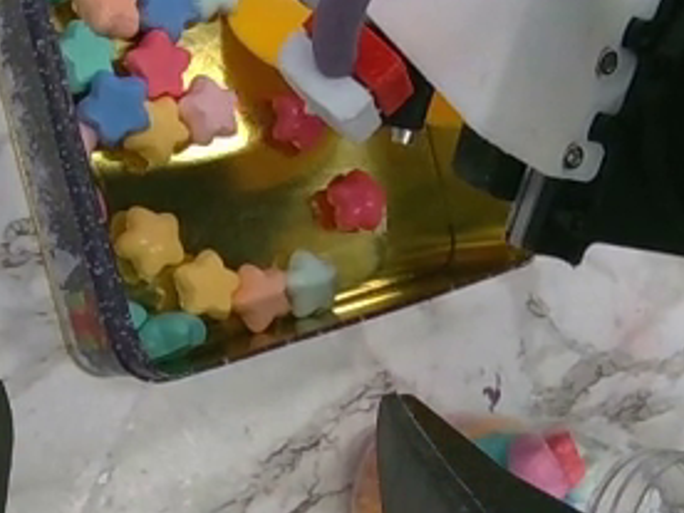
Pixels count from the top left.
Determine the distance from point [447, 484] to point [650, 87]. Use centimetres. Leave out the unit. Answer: 13.2
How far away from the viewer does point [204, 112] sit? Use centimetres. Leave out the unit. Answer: 33.1
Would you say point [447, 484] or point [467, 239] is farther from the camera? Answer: point [467, 239]
